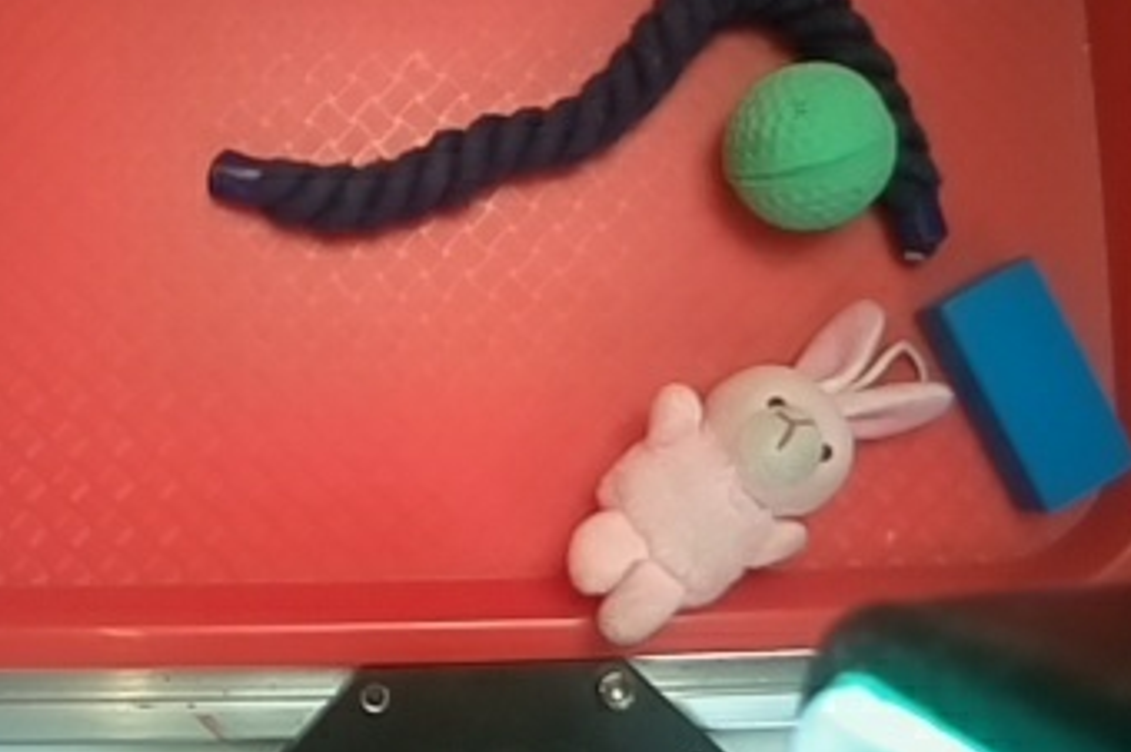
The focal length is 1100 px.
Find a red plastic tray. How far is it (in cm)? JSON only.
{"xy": [397, 567], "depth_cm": 28.7}
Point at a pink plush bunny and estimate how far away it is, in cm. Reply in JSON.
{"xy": [746, 470], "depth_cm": 26.0}
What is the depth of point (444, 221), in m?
0.291
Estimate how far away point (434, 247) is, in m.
0.290
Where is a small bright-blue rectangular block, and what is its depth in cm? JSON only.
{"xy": [1029, 380], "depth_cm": 28.1}
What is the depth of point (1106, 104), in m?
0.298
